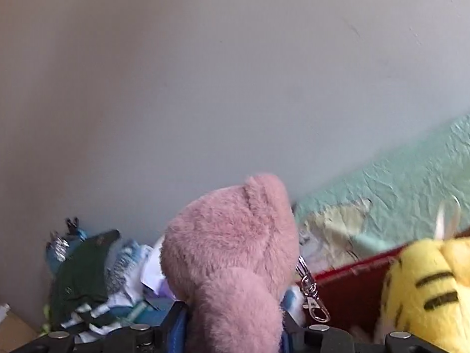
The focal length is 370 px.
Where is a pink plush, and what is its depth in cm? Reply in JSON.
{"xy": [230, 249], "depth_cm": 13.0}
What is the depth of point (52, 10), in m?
0.600
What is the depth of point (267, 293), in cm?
12.4
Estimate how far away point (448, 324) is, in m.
0.134
